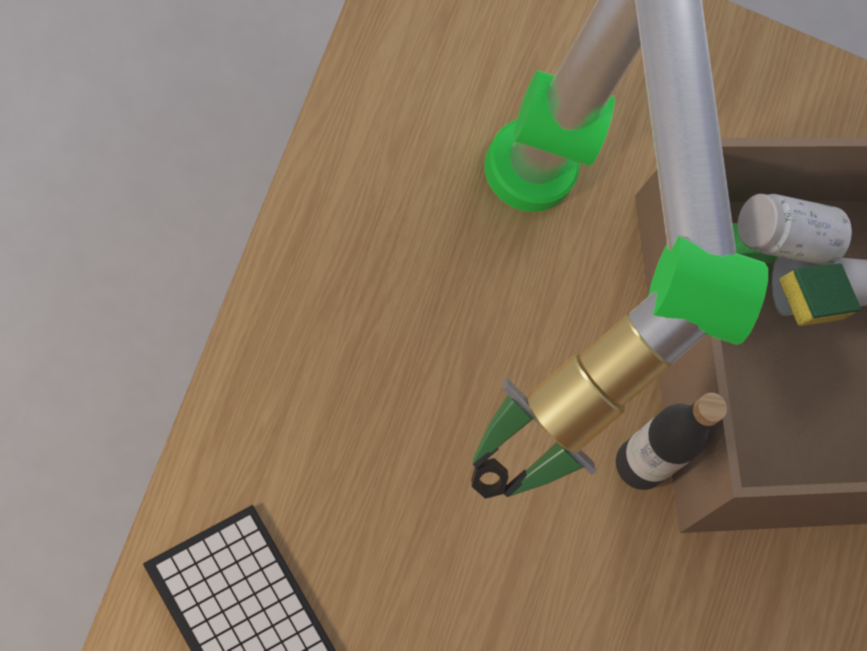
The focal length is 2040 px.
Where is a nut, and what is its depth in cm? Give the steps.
Position in the image: (492, 488)
Edges: (478, 492), (502, 465)
Size in the image = √((502 − 478)² + (492 − 465)²) = 36 px
True size ≈ 3.7 cm
Distance from the camera = focal length × true size ÷ size in the image = 2040 × 3.7 ÷ 36 = 209.7 cm
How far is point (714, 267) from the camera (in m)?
1.87
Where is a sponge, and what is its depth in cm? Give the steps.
Position in the image: (819, 294)
Edges: (808, 267), (831, 320)
Size in the image = √((831 − 808)² + (320 − 267)²) = 58 px
True size ≈ 6.4 cm
Distance from the camera = focal length × true size ÷ size in the image = 2040 × 6.4 ÷ 58 = 225.1 cm
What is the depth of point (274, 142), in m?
2.98
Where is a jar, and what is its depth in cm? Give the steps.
Position in the image: (795, 228)
Edges: (788, 257), (800, 199)
Size in the image = √((800 − 788)² + (257 − 199)²) = 59 px
True size ≈ 6.5 cm
Distance from the camera = focal length × true size ÷ size in the image = 2040 × 6.5 ÷ 59 = 224.7 cm
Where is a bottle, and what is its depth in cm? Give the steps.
Position in the image: (668, 442)
Edges: (655, 416), (689, 460)
Size in the image = √((689 − 655)² + (460 − 416)²) = 56 px
True size ≈ 5.8 cm
Distance from the camera = focal length × true size ÷ size in the image = 2040 × 5.8 ÷ 56 = 211.3 cm
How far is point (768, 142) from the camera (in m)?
2.24
